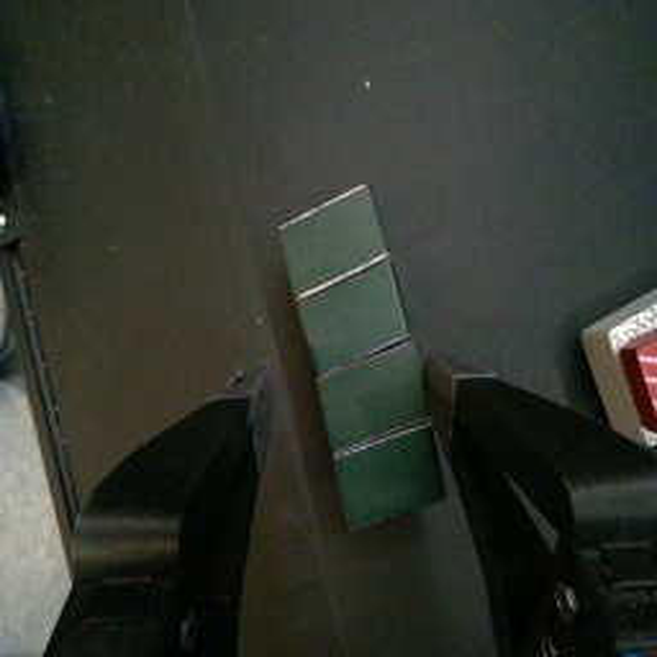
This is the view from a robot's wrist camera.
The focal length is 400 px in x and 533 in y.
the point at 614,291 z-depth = 163 millimeters.
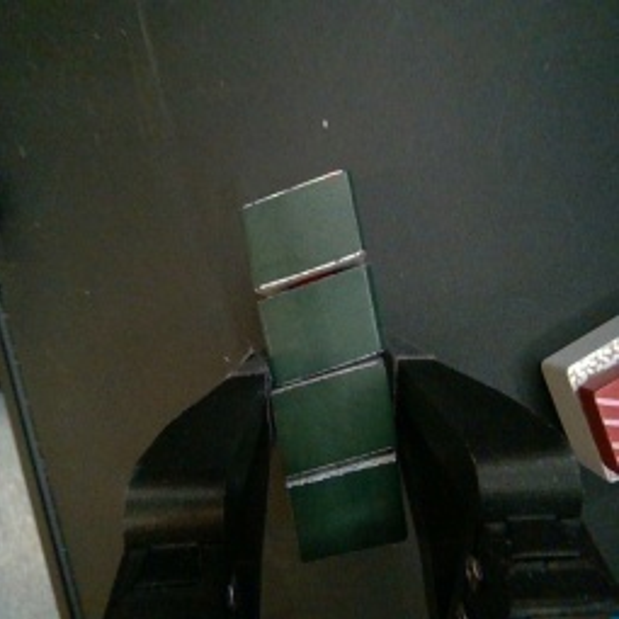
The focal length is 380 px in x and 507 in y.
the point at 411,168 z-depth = 160 millimeters.
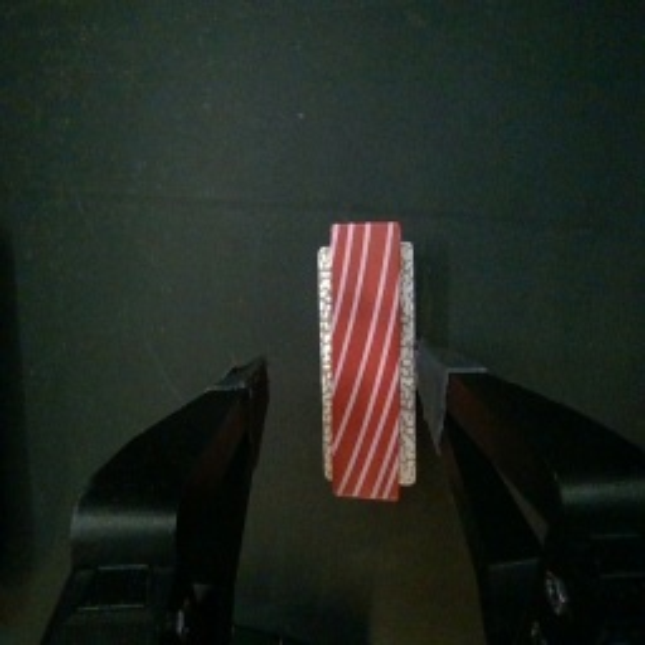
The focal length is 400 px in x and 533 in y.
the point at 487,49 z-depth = 139 millimeters.
